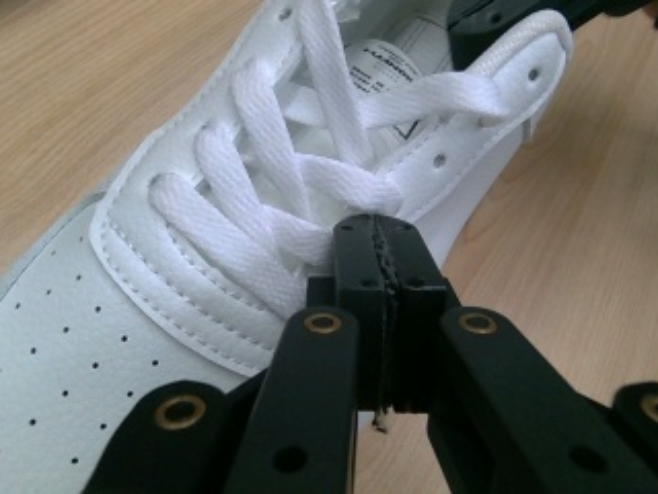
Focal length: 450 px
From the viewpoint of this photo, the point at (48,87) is 6.6in away.
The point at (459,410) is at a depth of 2.8in.
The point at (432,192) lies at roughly 4.9in from the camera.
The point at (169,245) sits 4.1in from the camera.
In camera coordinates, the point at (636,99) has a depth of 11.7in.
